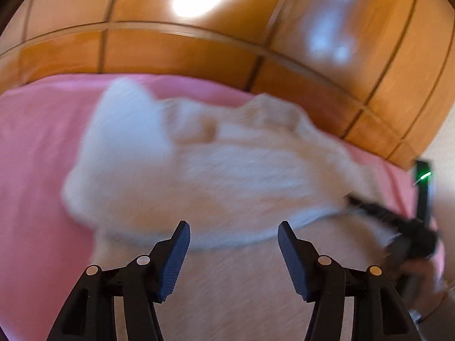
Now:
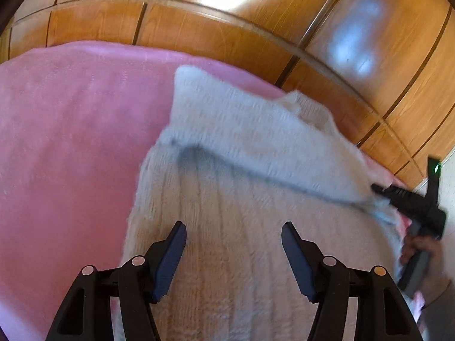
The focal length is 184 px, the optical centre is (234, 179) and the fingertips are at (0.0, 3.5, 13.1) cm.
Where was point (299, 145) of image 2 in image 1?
[266, 156]
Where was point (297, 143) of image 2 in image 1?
[263, 154]
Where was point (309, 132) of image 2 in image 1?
[278, 138]
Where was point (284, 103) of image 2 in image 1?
[248, 110]
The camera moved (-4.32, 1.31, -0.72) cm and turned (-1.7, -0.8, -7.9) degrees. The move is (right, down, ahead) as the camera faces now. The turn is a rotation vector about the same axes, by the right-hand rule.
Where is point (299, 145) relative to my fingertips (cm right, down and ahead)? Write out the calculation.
Match in image 1: (266, 156)
Lens distortion: too large to triangulate
Depth ≈ 21.7 cm
Right of the camera ≈ 8.1 cm
Down from the camera ≈ -4.3 cm
From the fingertips = (right, down, depth) − fingertips = (8.1, -4.3, 21.7) − (0.0, 3.5, 13.1) = (8.1, -7.8, 8.6) cm
If I closed now, would that point be between the fingertips? no
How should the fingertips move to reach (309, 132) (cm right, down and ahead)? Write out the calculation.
Match in image 1: (278, 138)
Lens distortion: too large to triangulate
Depth ≈ 24.0 cm
Right of the camera ≈ 10.7 cm
Down from the camera ≈ -6.7 cm
From the fingertips = (right, down, depth) − fingertips = (10.7, -6.7, 24.0) − (0.0, 3.5, 13.1) = (10.7, -10.2, 10.9) cm
If I closed now, would that point be between the fingertips? no
